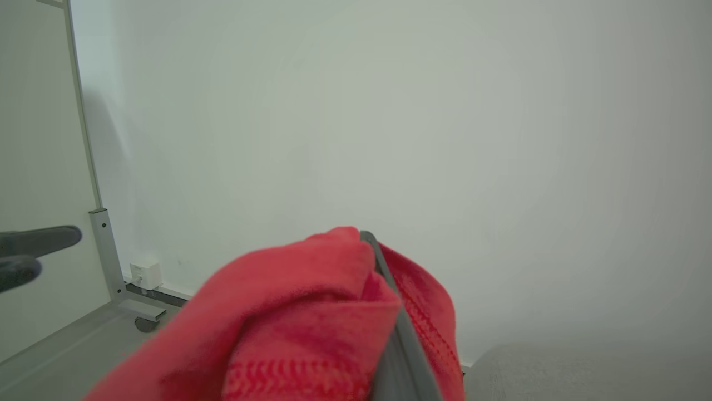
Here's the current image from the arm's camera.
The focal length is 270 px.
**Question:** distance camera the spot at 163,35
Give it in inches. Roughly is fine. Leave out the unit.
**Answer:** 27

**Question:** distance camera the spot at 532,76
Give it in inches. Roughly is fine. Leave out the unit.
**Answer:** 19

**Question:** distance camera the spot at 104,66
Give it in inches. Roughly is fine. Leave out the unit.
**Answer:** 30

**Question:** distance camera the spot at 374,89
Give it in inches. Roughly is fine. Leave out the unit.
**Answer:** 23

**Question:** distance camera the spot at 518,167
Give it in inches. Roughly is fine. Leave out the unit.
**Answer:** 21

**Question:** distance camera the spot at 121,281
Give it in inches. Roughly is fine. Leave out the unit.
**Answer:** 33

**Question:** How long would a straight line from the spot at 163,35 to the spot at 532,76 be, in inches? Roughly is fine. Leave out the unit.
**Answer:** 34

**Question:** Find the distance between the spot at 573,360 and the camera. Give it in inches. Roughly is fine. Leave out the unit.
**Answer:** 14

